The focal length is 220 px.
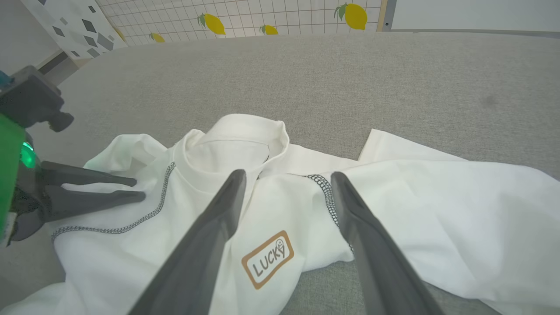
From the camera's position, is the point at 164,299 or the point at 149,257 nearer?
the point at 164,299

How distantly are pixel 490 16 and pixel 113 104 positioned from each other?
127.3 cm

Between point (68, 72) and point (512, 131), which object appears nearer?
point (512, 131)

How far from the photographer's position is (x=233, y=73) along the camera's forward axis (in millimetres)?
339

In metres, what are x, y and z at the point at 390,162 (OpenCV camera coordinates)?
(0.099, 0.005, 0.192)

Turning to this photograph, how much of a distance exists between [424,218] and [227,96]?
0.27 metres

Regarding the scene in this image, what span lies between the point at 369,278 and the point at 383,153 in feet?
0.54

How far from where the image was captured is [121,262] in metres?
0.17

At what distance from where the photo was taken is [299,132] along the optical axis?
24.6cm

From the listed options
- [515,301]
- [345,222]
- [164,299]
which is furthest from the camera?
[515,301]

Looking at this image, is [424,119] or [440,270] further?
[424,119]

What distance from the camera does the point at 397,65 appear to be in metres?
0.30

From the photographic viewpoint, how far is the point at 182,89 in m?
0.33

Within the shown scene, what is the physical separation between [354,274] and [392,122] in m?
0.16

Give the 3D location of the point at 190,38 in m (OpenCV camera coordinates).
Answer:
(-0.419, -0.563, 1.012)

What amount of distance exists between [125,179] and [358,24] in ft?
2.92

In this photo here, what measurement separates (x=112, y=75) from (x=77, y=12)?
41.75 inches

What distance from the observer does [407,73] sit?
283 mm

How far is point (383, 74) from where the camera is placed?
287 mm

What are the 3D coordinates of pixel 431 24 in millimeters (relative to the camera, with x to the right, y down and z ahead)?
(634, -556, 878)

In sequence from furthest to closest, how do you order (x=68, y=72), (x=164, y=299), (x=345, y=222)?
(x=68, y=72) → (x=345, y=222) → (x=164, y=299)

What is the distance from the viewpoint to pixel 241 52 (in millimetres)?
385

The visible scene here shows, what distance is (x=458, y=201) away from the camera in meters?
0.17
